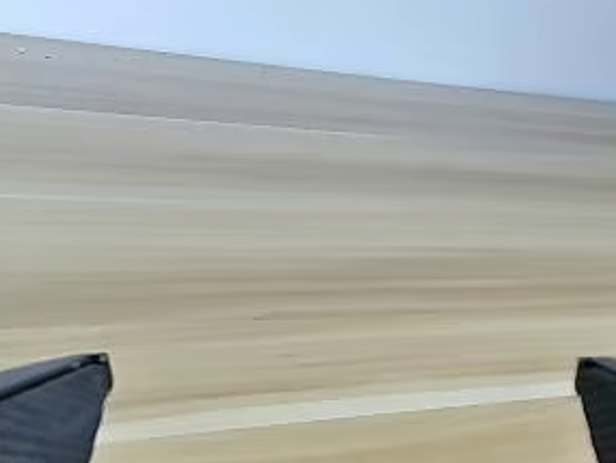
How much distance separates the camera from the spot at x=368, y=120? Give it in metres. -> Around 0.584 m.
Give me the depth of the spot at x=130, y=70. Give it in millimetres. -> About 581 mm from the camera.
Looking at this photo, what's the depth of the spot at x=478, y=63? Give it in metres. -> Roughly 0.723 m from the viewpoint.
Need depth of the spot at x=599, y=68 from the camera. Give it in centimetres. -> About 76.3 cm from the camera.
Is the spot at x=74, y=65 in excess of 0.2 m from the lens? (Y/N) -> Y
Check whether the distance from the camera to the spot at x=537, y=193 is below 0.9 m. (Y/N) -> Y
